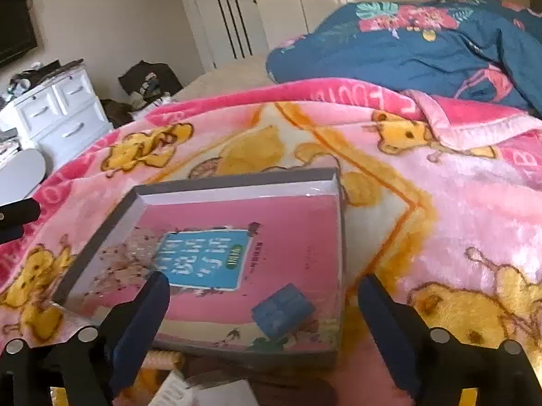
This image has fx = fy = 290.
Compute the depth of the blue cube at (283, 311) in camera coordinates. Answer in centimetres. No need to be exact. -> 21
